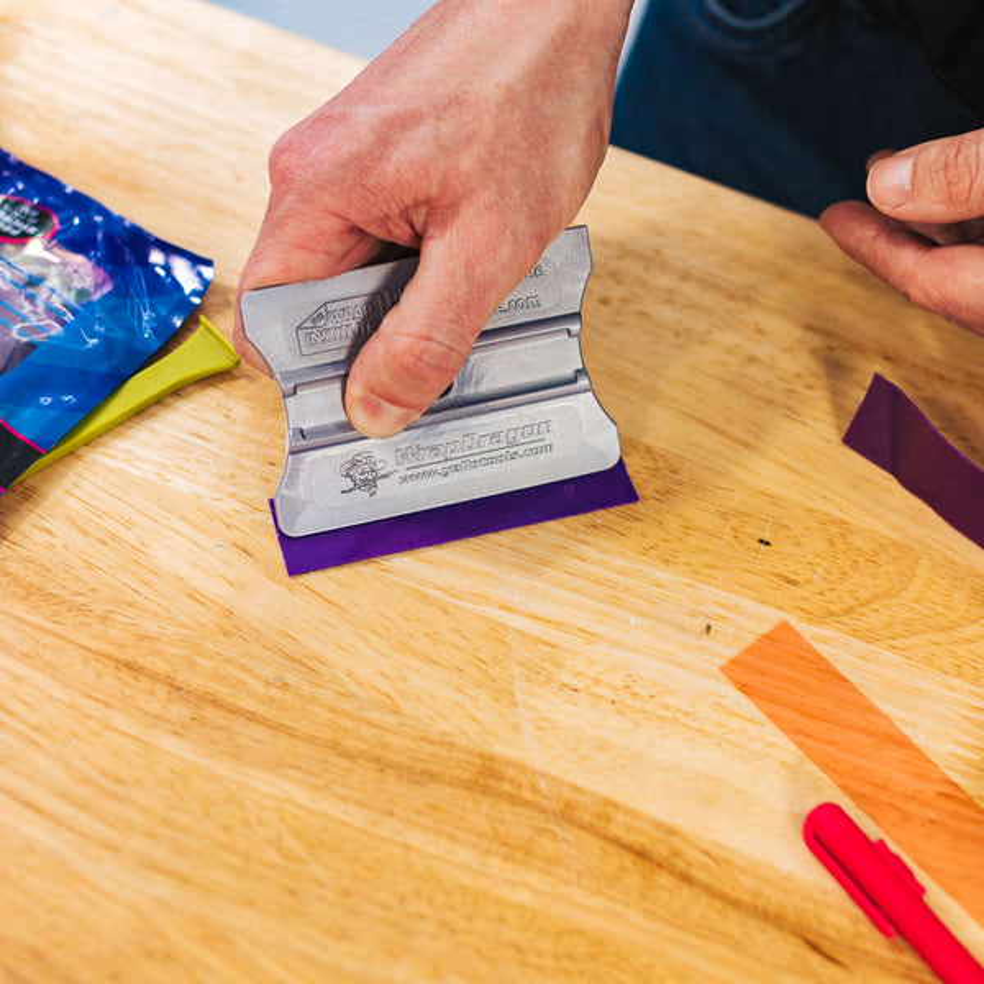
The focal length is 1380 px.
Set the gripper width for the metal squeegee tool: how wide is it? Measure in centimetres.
8.7 cm

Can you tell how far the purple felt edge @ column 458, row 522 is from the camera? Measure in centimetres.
39.3 cm

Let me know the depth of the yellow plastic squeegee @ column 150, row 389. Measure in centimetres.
40.3 cm

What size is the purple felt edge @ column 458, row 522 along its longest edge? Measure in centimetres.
10.1 cm

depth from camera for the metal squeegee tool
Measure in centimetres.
39.1 cm

